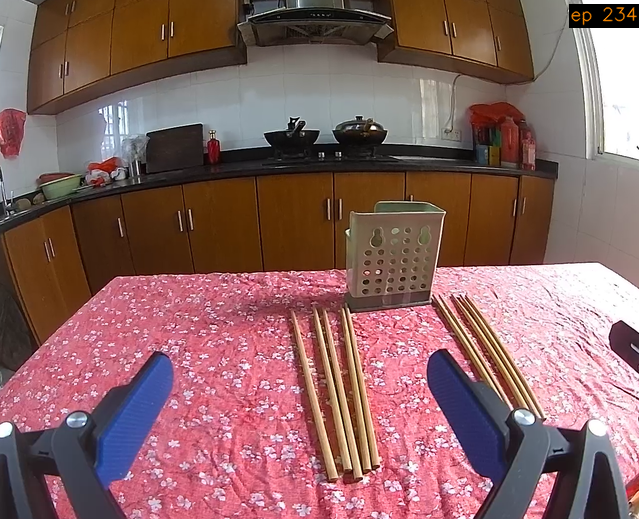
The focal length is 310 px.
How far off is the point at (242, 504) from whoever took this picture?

0.166 m

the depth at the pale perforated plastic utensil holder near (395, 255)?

0.408 m

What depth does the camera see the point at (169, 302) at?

0.454 m

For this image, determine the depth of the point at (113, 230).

1.439 m

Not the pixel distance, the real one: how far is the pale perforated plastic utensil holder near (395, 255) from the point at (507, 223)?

1.671 m

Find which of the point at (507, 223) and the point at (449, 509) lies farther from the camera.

the point at (507, 223)

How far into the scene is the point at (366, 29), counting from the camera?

1.435 m

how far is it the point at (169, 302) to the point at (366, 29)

1.833 m

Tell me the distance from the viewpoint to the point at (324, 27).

1.410 m

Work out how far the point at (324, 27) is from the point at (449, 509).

1.987 m

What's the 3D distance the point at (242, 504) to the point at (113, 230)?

1.719 m

